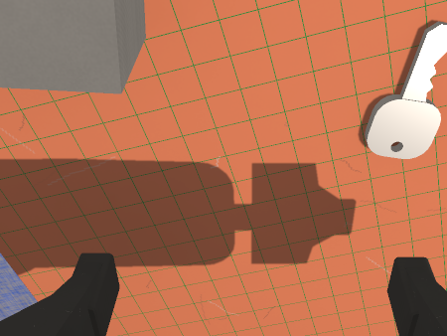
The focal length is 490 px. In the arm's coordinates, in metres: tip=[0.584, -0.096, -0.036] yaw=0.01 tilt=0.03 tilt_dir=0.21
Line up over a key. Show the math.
Key: pixel (411, 105)
Going straight down, the gripper lands at: (251, 218)
Gap right in the picture ≈ 0.048 m
Gap up in the picture ≈ 0.050 m
Picture right, in the arm's axes = (cos(yaw), sin(yaw)) = (cos(0.01), sin(0.01)) = (1.000, 0.010)
Picture up, in the arm's axes = (-sin(yaw), cos(yaw)) = (-0.010, 1.000)
Move = gap right · picture right + gap up · picture up = 0.048 · (1.000, 0.010) + 0.050 · (-0.010, 1.000) = (0.048, 0.050) m
Goal = tip + move = (0.584, -0.096) + (0.048, 0.050) = (0.632, -0.046) m
Length of the move = √(0.048² + 0.050²) = 0.069 m
Lined up before the move (within 0.02 m)? 0.069 ≥ 0.02, so no
